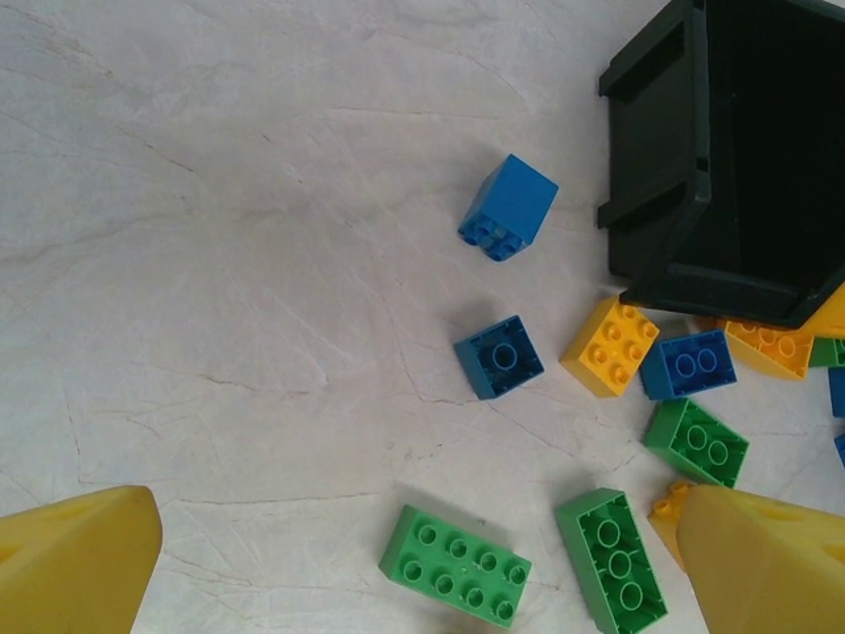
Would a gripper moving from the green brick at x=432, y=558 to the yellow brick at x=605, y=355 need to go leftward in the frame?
no

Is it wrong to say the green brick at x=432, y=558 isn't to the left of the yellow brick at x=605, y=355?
yes

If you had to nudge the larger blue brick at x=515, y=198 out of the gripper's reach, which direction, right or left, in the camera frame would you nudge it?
right

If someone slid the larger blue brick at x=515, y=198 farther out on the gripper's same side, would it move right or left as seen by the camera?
right

